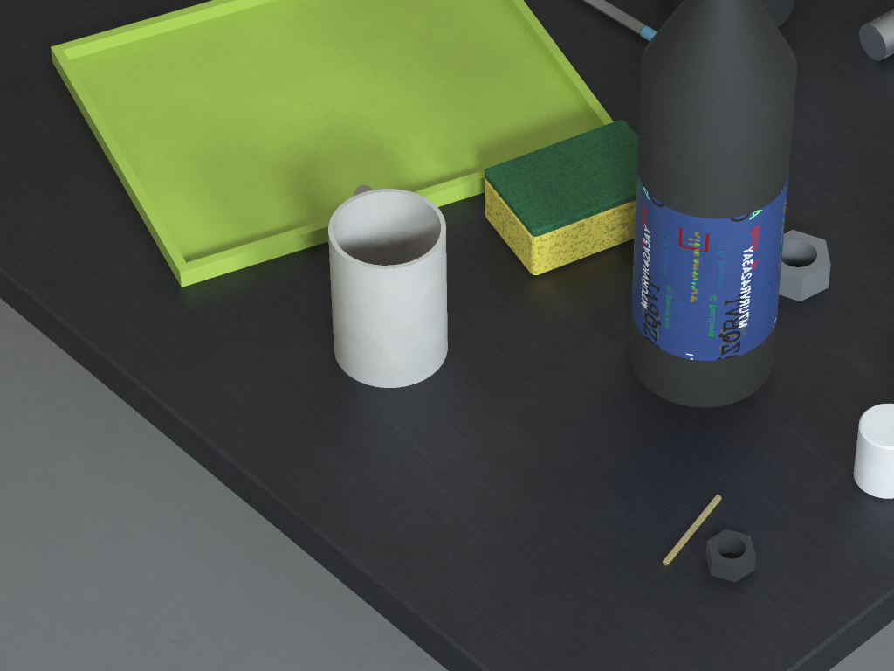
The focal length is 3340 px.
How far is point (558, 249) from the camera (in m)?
2.10
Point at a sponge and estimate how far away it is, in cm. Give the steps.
Position in the image: (566, 197)
Opposite edges: (550, 145), (590, 254)
Size in pixels = sqrt((590 - 550)**2 + (254 - 145)**2) = 116 px
Actual size ~ 7.6 cm
Depth = focal length * actual size / size in pixels = 3340 * 7.6 / 116 = 218.8 cm
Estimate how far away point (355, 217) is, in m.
2.02
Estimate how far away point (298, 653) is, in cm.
309.3
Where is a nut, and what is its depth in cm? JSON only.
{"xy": [808, 274], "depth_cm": 207.2}
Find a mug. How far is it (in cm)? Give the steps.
Position in the image: (388, 287)
Opposite edges: (386, 188), (390, 387)
Size in pixels = sqrt((390 - 386)**2 + (387 - 188)**2) = 199 px
Actual size ~ 12.2 cm
Depth = focal length * actual size / size in pixels = 3340 * 12.2 / 199 = 204.8 cm
